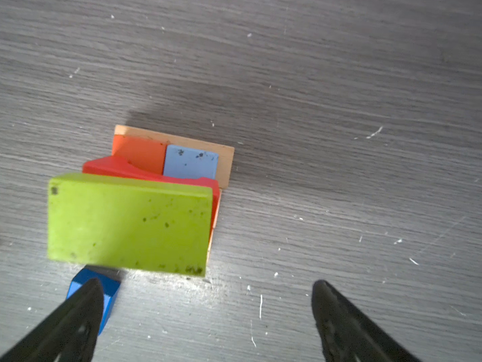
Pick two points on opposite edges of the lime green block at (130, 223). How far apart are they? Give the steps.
True span ≈ 5.8 cm
Edges: (48, 215), (209, 232)
Apparent span = sqrt((209 - 48)^2 + (232 - 215)^2) = 162 px
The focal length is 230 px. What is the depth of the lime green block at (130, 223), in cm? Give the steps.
Distance from the camera = focal length * true span / apparent span = 230 * 5.8 / 162 = 8.2 cm
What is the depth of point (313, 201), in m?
0.15
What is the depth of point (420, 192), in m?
0.15
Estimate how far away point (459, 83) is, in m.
0.14
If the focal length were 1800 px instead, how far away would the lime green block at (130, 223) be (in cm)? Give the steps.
Distance from the camera = focal length * true span / apparent span = 1800 * 5.8 / 162 = 64.4 cm
